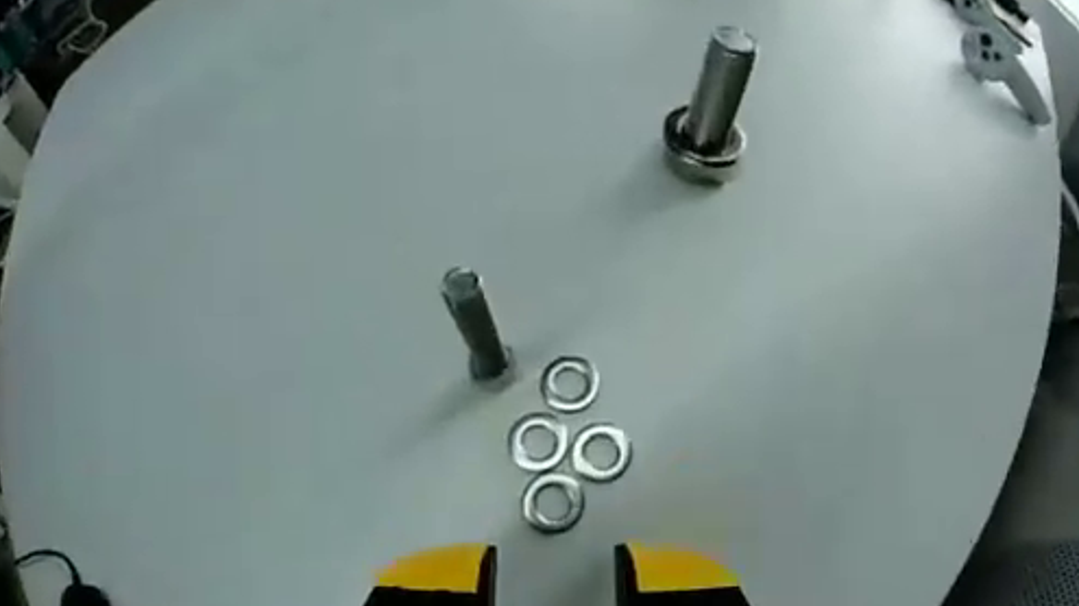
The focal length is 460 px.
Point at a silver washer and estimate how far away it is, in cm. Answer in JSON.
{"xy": [546, 524], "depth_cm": 13.5}
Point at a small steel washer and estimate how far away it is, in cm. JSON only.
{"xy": [589, 432], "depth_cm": 14.5}
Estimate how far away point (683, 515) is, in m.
0.14
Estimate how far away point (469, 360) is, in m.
0.15
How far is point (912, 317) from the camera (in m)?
0.16
